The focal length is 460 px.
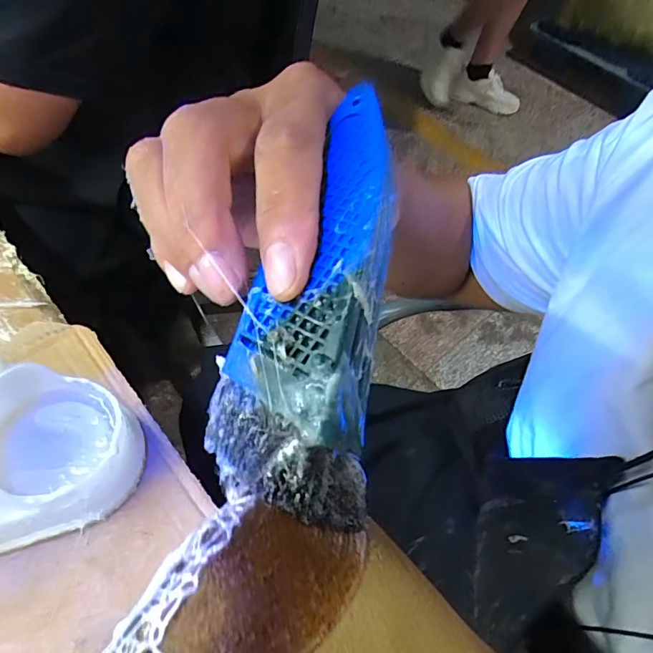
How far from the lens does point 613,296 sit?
0.830 ft

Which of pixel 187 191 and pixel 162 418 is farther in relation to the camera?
pixel 162 418

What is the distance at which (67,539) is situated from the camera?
317 millimetres

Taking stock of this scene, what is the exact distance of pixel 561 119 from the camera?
2.137m

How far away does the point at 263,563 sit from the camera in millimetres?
84

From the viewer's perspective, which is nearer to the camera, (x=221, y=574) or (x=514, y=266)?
(x=221, y=574)

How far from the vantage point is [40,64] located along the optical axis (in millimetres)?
457

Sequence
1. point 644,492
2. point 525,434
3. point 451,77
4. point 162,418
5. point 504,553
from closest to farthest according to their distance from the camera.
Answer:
point 644,492 < point 504,553 < point 525,434 < point 162,418 < point 451,77

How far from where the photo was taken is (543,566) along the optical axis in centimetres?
24.4

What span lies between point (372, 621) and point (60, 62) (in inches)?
22.04

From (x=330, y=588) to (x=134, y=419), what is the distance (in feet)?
1.038

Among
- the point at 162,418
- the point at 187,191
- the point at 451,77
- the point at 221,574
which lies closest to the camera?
the point at 221,574

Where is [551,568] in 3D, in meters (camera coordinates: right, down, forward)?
(0.116, 0.125, 0.240)

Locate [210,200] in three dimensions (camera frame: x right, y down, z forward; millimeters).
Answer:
(-31, -33, 123)

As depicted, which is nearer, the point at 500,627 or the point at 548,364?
the point at 500,627

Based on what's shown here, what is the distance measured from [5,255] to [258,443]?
0.469m

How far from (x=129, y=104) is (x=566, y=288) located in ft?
1.712

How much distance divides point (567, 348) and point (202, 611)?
0.254m

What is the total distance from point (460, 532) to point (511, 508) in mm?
110

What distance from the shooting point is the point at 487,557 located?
28.8 centimetres

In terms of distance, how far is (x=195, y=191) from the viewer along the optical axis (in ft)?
0.399

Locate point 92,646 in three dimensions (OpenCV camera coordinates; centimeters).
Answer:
(-14.7, 20.1, 29.1)

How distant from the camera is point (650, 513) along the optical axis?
9.22 inches
